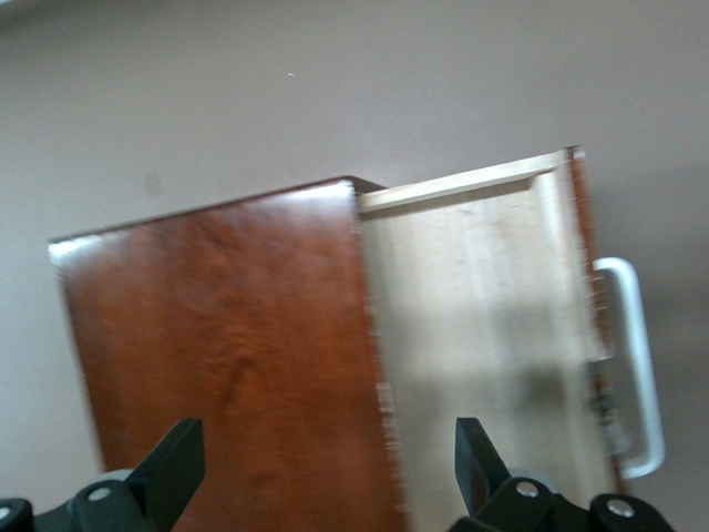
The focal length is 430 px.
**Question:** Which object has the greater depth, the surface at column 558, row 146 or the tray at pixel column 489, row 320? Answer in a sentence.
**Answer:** When the surface at column 558, row 146 and the tray at pixel column 489, row 320 are compared by camera distance, the farther is the surface at column 558, row 146.

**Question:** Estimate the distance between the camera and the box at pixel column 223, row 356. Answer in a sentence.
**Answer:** Measured from the camera, the box at pixel column 223, row 356 is 13 inches away.

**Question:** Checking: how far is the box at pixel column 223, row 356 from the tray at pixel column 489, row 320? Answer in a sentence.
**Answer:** Measured point to point, the box at pixel column 223, row 356 and the tray at pixel column 489, row 320 are 8 inches apart.

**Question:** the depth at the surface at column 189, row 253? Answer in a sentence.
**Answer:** The surface at column 189, row 253 lies at roughly 12 inches from the camera.

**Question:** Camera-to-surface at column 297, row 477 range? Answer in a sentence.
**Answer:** The depth at the surface at column 297, row 477 is 12 inches.

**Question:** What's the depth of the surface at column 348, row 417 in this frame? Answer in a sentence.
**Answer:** The range from the camera to the surface at column 348, row 417 is 12 inches.

